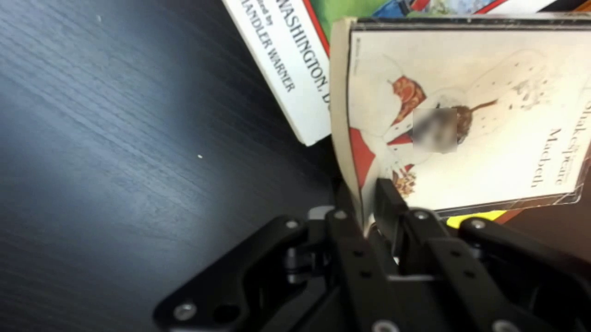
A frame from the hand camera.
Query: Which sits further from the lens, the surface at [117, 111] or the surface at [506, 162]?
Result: the surface at [506, 162]
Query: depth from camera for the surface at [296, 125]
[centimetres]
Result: 17.1 cm
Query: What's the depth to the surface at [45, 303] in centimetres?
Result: 18.1 cm
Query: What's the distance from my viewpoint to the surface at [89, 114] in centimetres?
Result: 15.2 cm
